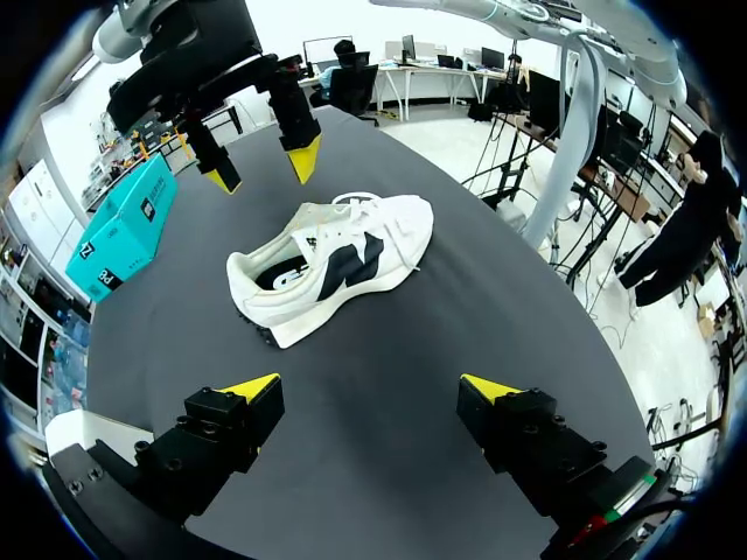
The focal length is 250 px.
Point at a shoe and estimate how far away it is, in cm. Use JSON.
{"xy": [339, 251], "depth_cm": 25.0}
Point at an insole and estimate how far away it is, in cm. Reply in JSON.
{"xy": [281, 274], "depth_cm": 27.2}
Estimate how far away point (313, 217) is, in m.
0.26
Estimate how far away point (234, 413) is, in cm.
6.2
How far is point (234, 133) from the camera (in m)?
2.40
